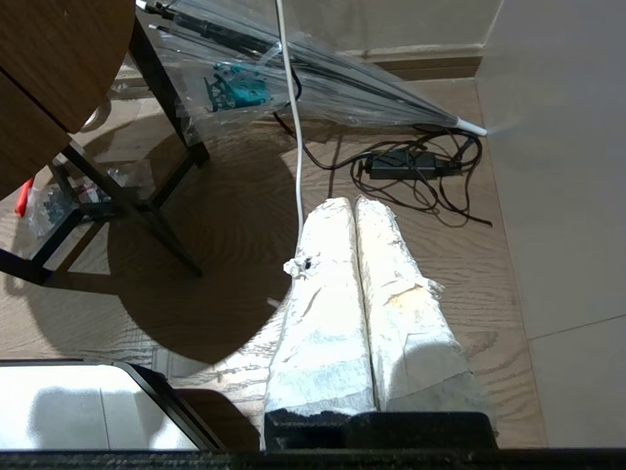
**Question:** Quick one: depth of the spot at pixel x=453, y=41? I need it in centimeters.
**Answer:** 84.5 cm

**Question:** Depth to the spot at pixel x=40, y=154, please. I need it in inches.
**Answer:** 12.3 in

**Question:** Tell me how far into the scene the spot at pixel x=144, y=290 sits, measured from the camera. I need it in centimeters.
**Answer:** 82.0 cm

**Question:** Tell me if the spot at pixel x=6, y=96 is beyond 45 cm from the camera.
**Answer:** no

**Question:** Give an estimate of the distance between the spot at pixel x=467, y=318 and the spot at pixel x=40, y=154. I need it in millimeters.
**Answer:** 657 mm

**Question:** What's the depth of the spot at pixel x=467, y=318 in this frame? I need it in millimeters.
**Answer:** 723 mm

